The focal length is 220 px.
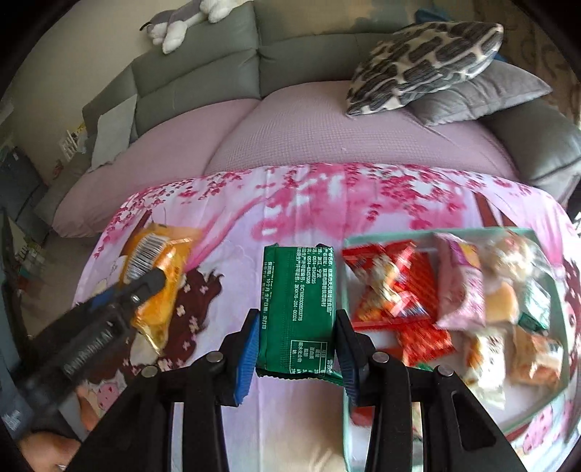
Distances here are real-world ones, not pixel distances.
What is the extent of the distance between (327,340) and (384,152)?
1.166 feet

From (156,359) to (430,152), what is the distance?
1.784 ft

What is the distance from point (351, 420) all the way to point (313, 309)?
13.5 centimetres

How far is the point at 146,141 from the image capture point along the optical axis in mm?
719

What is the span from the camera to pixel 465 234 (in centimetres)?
20.6

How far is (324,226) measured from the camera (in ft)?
0.919

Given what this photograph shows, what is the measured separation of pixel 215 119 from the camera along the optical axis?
640mm

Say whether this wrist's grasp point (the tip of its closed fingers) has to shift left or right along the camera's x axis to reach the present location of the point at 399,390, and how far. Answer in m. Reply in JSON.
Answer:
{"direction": "right", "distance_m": 0.033}

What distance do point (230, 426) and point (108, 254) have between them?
15.84 inches

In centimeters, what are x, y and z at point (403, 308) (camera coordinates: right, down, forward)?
(9.6, 4.6, 17.5)

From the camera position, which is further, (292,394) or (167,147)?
(167,147)

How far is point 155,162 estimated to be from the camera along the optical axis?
564 mm

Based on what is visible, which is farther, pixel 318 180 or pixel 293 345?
pixel 318 180

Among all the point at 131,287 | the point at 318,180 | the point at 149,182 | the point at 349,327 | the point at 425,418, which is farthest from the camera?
the point at 149,182

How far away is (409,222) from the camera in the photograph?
255 mm

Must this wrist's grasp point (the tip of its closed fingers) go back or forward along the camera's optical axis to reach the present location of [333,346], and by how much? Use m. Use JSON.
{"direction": "back", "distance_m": 0.027}

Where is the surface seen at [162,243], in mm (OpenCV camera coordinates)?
(-104, -10, 154)

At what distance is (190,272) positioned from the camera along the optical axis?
28.7cm

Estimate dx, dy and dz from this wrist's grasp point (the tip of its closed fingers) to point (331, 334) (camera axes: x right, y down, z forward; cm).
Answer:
(1.7, 0.2, -2.5)

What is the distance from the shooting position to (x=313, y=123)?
0.420m

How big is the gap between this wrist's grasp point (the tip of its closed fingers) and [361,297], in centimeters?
9.8

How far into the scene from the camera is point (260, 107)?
1.949 feet

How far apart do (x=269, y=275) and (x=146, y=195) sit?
48.3 centimetres

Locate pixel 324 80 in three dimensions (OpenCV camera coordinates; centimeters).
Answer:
(11.2, -65.9, 63.8)

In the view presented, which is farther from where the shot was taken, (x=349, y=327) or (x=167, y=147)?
(x=167, y=147)

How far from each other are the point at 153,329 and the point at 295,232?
20.1 centimetres

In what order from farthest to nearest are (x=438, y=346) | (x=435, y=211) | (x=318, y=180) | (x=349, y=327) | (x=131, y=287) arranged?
1. (x=318, y=180)
2. (x=435, y=211)
3. (x=438, y=346)
4. (x=131, y=287)
5. (x=349, y=327)
